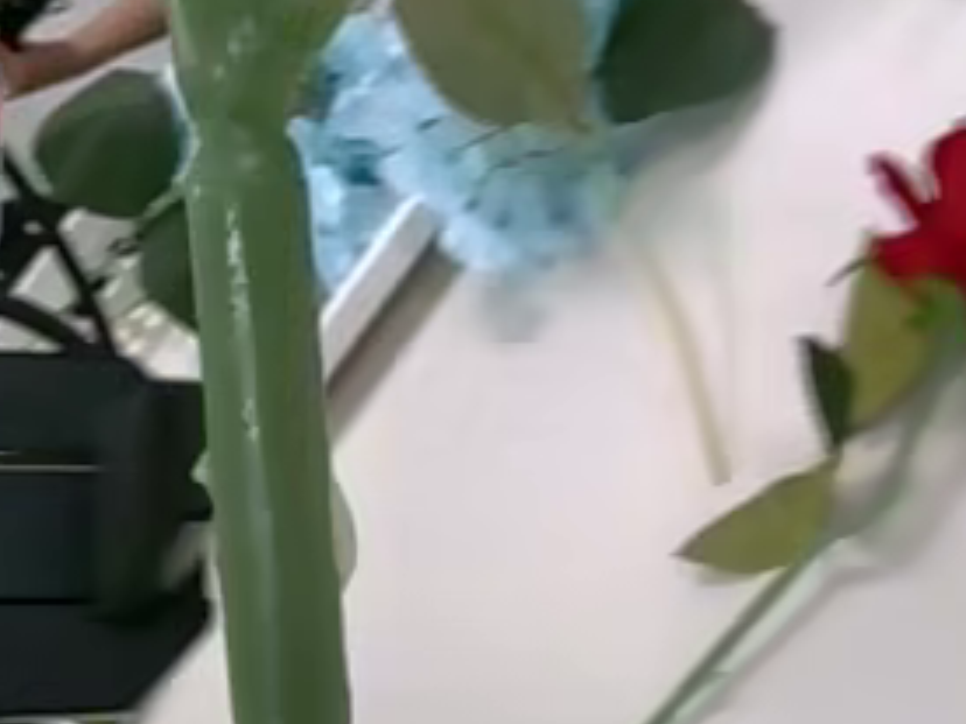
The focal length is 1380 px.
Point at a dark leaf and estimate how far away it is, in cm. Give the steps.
Location: (663, 43)
Edges: (607, 45), (775, 45)
Apparent size = 775 - 607 = 168 px
Actual size: about 7.7 cm
Depth = focal length * actual size / apparent size = 1380 * 7.7 / 168 = 63.2 cm
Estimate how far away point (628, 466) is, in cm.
55.0
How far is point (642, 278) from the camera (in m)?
0.615
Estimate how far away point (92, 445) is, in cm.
25.6
